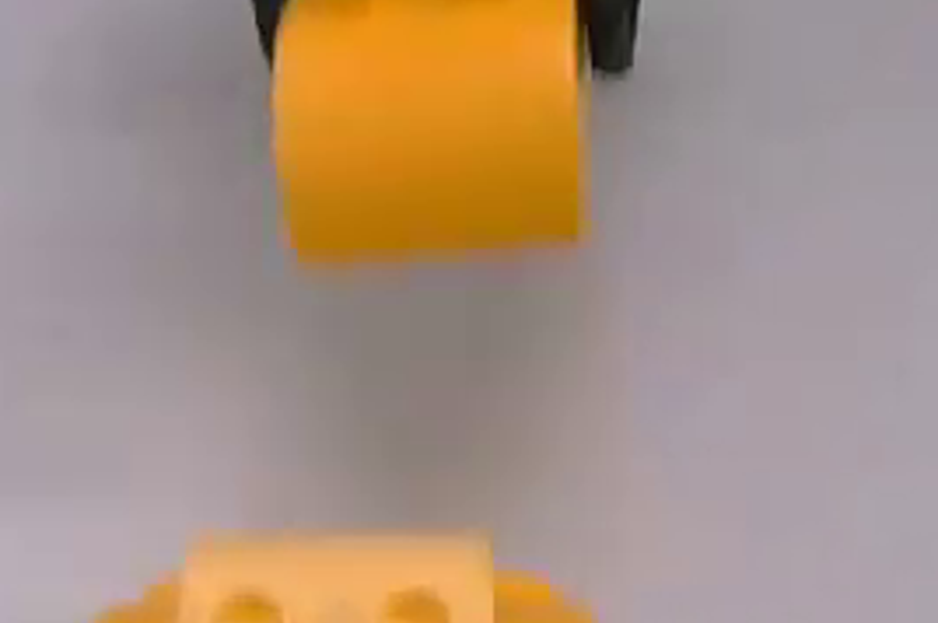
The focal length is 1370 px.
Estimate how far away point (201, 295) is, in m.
0.227
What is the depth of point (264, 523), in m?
0.196
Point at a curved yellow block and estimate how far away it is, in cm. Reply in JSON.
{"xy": [428, 33], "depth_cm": 14.4}
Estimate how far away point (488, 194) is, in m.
0.144
